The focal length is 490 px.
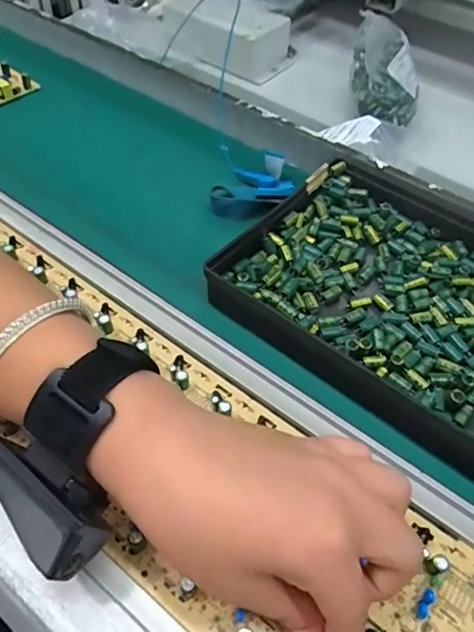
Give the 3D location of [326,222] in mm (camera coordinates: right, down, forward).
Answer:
(69, -72, 378)

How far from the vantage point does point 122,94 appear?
1.711ft

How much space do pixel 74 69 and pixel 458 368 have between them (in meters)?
0.501

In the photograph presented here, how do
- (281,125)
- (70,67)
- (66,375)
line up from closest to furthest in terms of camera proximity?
(66,375)
(281,125)
(70,67)

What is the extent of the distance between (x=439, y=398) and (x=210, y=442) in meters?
0.157

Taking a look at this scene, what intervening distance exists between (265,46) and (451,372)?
2.077 feet

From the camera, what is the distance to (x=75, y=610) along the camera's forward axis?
0.756 ft

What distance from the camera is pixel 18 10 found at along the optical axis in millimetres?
588

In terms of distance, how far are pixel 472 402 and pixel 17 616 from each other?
26.7 centimetres

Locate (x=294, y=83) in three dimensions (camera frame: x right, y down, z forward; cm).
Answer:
(9.3, -37.9, 80.1)

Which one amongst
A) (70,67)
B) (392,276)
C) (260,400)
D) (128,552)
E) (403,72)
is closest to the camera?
(128,552)

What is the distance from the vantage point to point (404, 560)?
20.6cm

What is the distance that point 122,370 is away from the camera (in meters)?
0.212

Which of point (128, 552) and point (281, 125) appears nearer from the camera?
point (128, 552)

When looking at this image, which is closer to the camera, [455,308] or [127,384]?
[127,384]

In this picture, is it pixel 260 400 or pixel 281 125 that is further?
pixel 281 125

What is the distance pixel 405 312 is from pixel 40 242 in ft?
0.911

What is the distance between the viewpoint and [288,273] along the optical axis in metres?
0.340

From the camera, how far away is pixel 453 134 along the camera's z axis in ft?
2.181

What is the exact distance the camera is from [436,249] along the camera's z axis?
363 millimetres

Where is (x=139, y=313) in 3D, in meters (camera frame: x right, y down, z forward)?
(-0.069, -0.002, 0.350)

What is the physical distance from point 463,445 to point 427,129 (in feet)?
1.675

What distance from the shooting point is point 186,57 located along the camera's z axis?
32.02 inches
